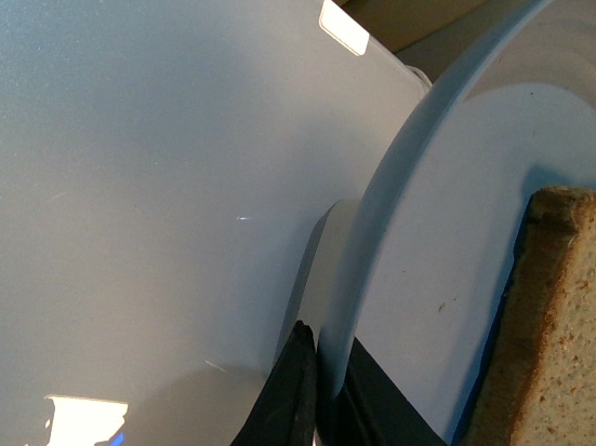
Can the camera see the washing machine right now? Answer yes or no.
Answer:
No.
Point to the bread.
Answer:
column 561, row 347
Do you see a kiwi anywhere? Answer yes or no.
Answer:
No.
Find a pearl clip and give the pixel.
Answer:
Not visible.
